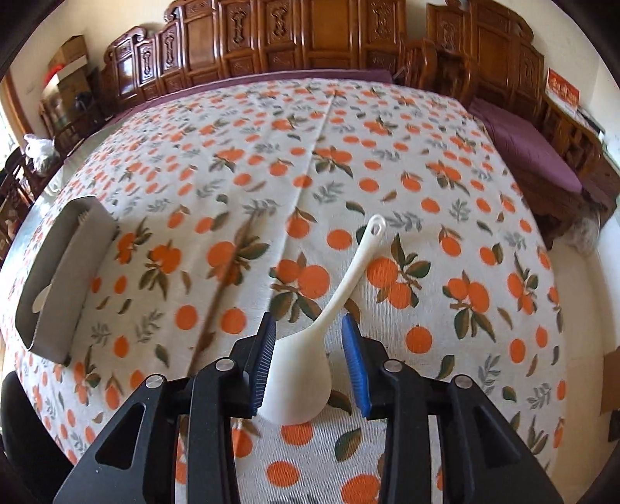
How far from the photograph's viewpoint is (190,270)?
193mm

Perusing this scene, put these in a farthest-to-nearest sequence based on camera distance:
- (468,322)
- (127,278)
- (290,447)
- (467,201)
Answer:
(467,201), (127,278), (468,322), (290,447)

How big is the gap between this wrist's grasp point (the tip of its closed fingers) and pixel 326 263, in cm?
7.0

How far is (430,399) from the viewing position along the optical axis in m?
0.06

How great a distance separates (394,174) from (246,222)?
6.58 inches

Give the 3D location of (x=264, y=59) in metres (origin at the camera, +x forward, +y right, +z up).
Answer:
(0.861, -0.224, 1.013)

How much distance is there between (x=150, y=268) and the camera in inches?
7.80

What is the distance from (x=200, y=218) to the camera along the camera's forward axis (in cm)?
22.5

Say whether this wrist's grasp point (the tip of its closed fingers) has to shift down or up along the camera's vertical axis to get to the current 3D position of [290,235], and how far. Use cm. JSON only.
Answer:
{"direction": "up", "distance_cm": 5.9}

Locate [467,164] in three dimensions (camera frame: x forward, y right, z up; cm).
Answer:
(25.3, 21.7, 13.2)

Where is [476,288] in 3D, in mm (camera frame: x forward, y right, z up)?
(166, 143, -23)

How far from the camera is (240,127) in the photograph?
327 mm

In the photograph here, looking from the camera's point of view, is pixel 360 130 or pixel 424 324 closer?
pixel 424 324

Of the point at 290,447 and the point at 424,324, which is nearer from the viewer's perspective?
the point at 290,447

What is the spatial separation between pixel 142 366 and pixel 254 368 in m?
0.15

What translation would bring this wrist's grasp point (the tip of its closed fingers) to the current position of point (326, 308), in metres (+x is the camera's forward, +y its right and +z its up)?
(0.038, 0.011, 0.004)

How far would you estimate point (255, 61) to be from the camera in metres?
0.87

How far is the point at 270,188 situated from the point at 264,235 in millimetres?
63

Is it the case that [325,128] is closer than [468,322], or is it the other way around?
[468,322]

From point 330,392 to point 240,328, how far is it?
0.08m

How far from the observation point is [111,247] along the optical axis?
21.9cm

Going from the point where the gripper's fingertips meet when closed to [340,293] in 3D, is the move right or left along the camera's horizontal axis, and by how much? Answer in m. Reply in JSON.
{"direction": "right", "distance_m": 0.022}

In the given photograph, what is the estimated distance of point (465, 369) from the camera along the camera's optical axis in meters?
0.13

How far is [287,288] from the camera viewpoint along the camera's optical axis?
17.9cm

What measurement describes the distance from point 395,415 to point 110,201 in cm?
42.8

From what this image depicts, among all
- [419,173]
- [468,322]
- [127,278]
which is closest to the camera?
[468,322]

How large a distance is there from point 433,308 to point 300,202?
0.15 metres
